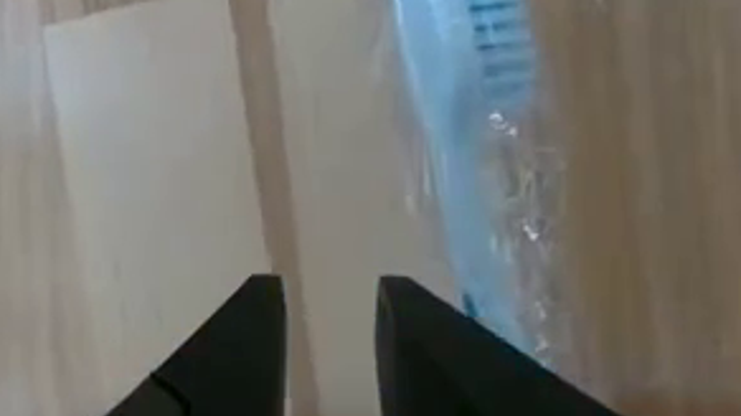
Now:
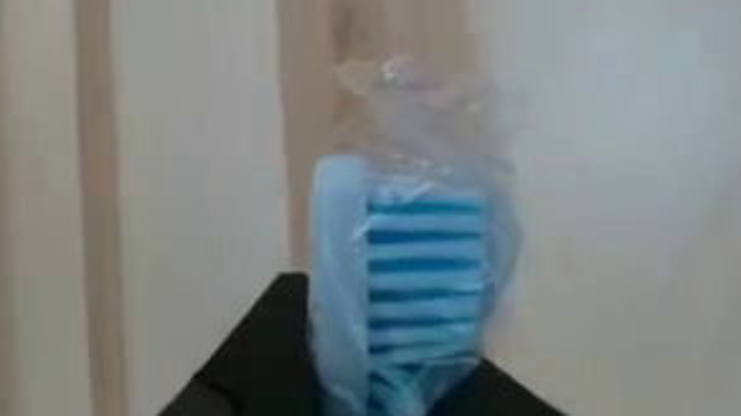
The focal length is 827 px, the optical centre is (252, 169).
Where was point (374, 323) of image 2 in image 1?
on the gripper
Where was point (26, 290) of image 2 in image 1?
out of view
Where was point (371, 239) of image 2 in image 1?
moved
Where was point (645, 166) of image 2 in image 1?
out of view
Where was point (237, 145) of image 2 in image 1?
out of view
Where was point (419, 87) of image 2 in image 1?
out of view
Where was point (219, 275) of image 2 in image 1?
out of view
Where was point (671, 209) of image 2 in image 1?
out of view
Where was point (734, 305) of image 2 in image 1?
out of view
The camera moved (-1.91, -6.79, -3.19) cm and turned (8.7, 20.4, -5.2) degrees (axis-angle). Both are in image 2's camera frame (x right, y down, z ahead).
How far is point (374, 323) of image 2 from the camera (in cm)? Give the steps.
Match in image 1: it moves with the camera, so can't triangulate
Depth ≈ 7.1 cm
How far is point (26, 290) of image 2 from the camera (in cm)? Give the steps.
Match in image 1: out of view, so can't triangulate
Depth ≈ 17.7 cm
